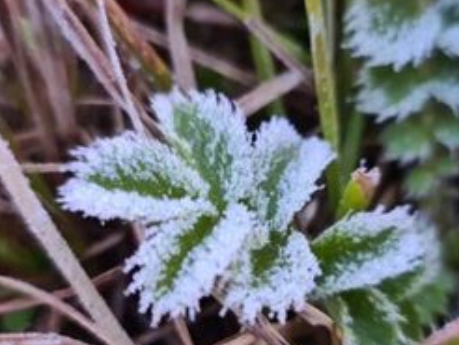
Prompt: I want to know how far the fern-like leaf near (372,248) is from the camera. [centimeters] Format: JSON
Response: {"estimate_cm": 33}

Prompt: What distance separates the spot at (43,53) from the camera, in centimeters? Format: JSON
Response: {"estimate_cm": 36}

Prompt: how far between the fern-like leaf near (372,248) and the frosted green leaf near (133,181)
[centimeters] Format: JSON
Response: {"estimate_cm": 5}

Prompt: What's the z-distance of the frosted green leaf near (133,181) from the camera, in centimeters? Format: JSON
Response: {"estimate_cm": 31}

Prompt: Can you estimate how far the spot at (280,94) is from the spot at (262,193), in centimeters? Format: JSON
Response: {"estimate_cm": 5}

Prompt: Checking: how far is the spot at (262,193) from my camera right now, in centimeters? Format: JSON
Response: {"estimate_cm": 32}

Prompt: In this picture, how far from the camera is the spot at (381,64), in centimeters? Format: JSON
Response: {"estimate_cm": 36}

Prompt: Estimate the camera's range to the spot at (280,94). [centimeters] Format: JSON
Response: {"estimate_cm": 37}

